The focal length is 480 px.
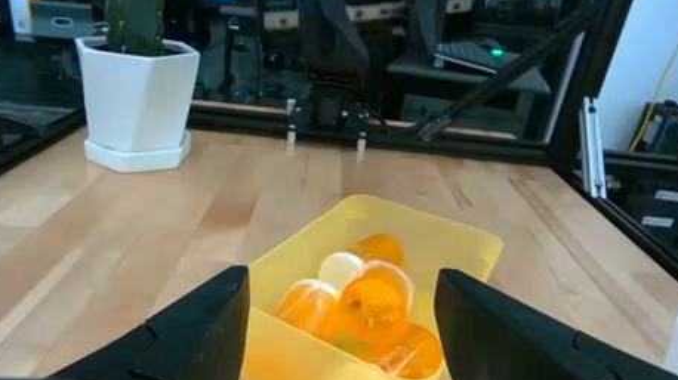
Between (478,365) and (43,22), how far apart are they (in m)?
2.272

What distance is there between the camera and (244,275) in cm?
9.9

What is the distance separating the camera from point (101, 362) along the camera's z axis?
61 millimetres

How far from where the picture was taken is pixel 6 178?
1.647ft

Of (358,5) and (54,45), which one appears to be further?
(54,45)

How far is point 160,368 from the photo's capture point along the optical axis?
6.0cm

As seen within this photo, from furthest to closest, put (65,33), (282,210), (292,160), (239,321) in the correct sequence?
1. (65,33)
2. (292,160)
3. (282,210)
4. (239,321)

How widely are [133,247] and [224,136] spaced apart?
342 millimetres

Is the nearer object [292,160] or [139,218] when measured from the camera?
[139,218]

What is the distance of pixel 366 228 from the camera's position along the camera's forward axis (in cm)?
41.7

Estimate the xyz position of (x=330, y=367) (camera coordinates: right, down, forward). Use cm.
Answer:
(-0.5, 9.1, 24.3)

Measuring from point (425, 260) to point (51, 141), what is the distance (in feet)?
1.678

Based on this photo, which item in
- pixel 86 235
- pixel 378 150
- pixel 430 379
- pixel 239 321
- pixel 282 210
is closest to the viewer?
pixel 239 321

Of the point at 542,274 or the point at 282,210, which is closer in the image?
the point at 542,274

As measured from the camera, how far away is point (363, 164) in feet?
2.242

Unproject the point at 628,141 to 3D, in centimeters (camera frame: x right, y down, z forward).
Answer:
(199.4, -33.4, 347.6)

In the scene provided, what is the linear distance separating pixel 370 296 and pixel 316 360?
0.084 metres

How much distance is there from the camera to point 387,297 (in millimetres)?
322

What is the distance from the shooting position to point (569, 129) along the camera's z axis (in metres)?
0.757

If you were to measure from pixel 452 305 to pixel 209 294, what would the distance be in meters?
0.047

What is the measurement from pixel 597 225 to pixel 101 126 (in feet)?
1.977

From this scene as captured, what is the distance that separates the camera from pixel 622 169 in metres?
0.780

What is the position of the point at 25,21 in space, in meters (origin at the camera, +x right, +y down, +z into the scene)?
(-1.317, -0.711, 1.930)
